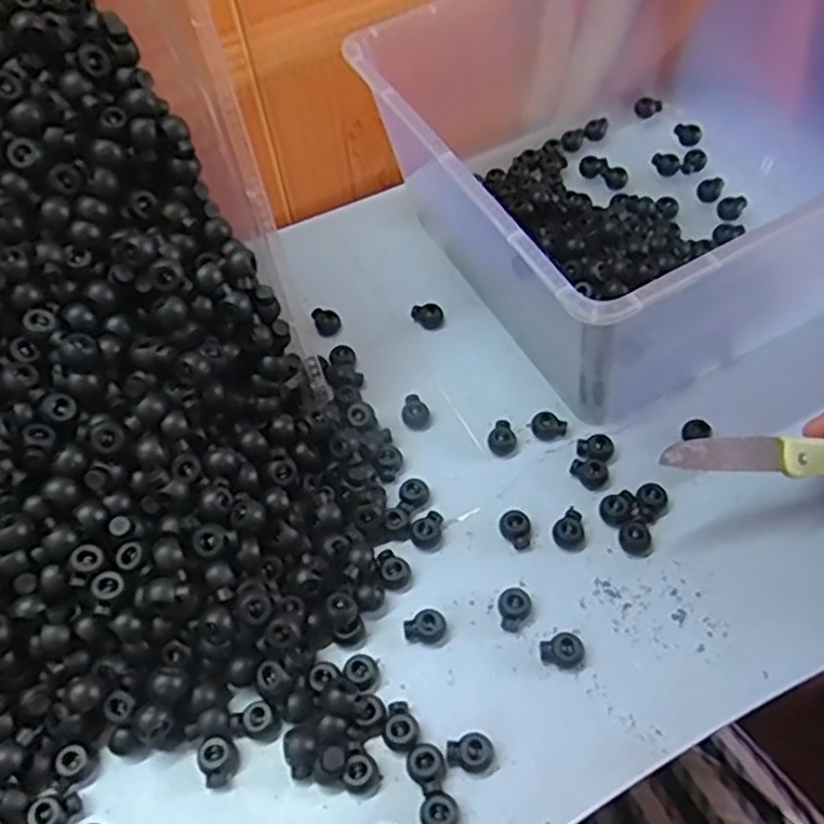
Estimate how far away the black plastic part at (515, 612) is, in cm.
40.1
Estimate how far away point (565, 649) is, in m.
0.381
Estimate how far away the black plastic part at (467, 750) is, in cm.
36.1
